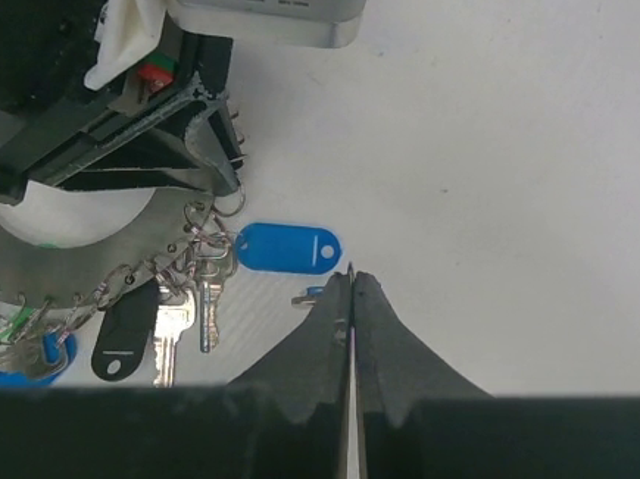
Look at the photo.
How far into the scene is the spot at (372,159), counting from the camera? (Unit: mm) 279mm
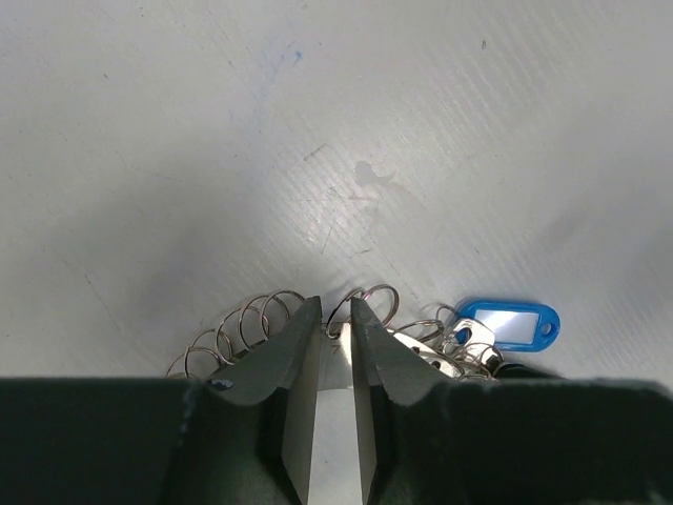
How far into the scene is the spot at (506,248), counting from the camera? (Unit: mm) 177mm
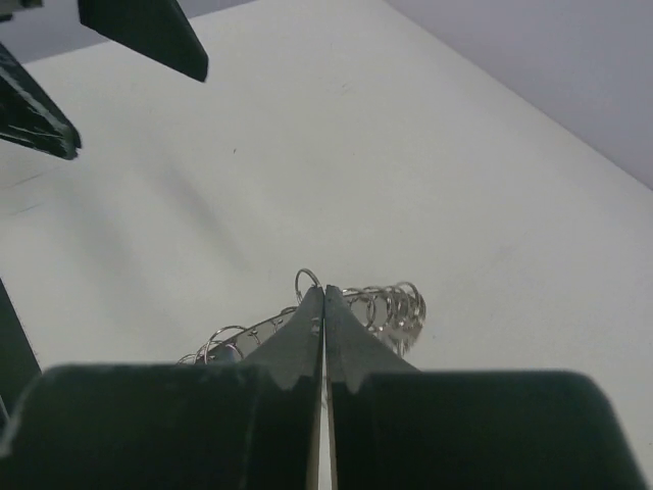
How far into the scene is the spot at (211,326), counting from the camera? (Unit: mm) 370mm
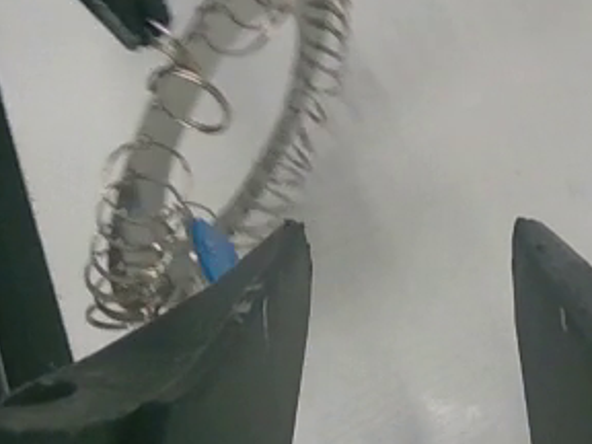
How far into the scene is the spot at (403,122), counting from the camera? (Unit: mm) 368mm
